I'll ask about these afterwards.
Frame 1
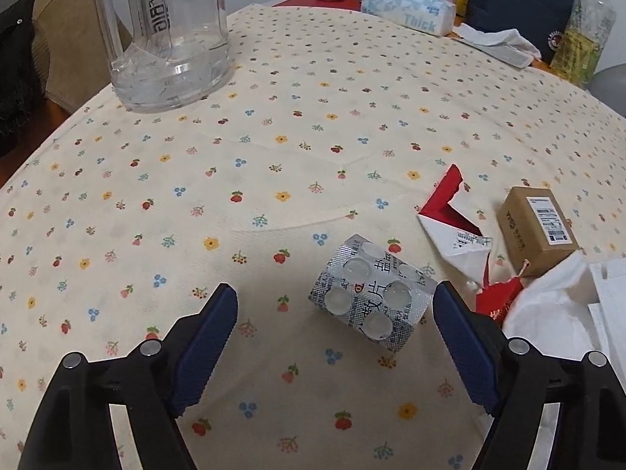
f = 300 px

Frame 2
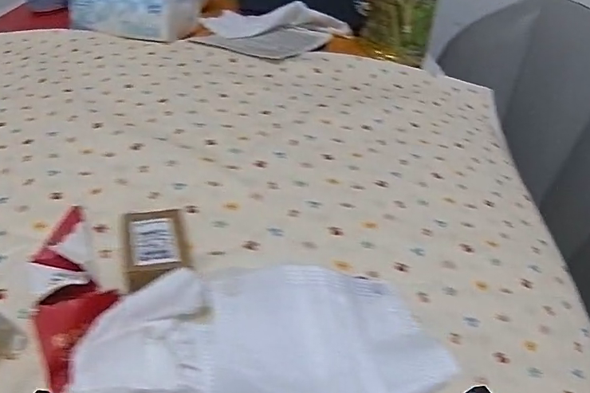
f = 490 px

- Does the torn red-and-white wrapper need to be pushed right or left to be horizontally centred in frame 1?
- left
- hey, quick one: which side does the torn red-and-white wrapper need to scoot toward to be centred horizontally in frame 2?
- right
